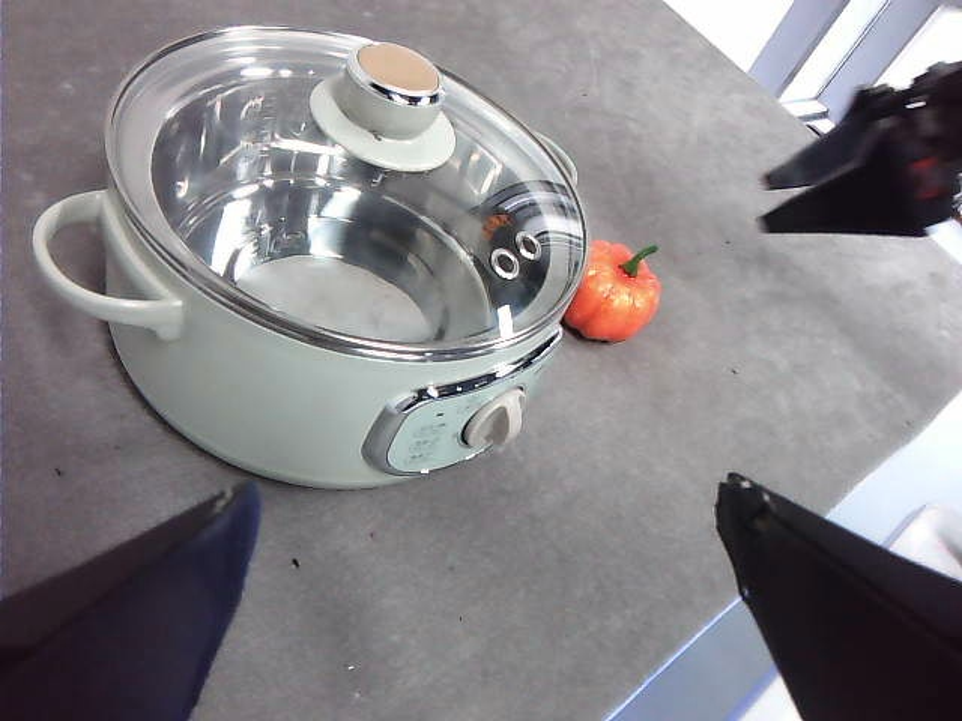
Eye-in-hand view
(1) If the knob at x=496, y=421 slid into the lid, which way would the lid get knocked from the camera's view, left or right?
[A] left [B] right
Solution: A
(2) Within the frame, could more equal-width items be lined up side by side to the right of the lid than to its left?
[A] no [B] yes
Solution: B
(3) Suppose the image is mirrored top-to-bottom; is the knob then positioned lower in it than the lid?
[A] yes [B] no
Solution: B
